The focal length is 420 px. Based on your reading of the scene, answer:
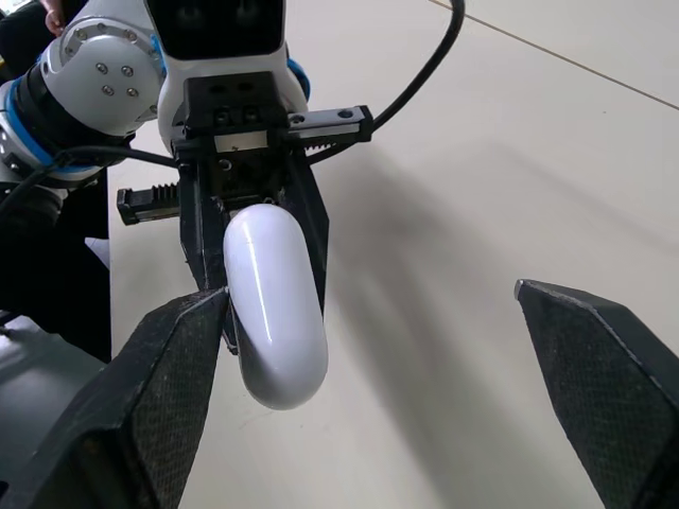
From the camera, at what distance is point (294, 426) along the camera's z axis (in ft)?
0.651

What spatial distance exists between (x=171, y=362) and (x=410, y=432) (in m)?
0.146

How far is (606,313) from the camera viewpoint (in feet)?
0.237

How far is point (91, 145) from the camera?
0.241m

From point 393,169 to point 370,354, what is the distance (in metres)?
0.138

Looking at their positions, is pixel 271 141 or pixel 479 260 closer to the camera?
pixel 271 141

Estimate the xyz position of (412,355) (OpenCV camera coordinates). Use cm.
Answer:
(3.5, 5.1, 20.7)

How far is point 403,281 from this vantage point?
0.770 feet

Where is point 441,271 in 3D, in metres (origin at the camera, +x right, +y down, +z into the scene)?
(0.056, 0.010, 0.232)

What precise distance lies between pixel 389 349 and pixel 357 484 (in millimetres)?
64

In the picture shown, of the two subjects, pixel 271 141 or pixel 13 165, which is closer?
pixel 271 141

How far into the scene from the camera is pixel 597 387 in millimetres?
71

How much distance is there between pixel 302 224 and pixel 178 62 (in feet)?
0.238

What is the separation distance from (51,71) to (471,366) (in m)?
0.262

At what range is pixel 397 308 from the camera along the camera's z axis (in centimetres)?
22.5

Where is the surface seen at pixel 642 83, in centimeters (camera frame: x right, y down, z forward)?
(20.6, -11.7, 27.9)

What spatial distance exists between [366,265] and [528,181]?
0.369 ft

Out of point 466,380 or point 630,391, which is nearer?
point 630,391

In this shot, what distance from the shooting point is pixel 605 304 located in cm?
7.5

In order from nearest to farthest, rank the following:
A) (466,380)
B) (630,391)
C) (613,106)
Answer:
(630,391) → (466,380) → (613,106)

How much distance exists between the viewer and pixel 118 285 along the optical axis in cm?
29.1

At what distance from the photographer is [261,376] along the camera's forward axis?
90 millimetres

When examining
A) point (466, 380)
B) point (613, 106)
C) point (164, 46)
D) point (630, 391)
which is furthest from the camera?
point (613, 106)
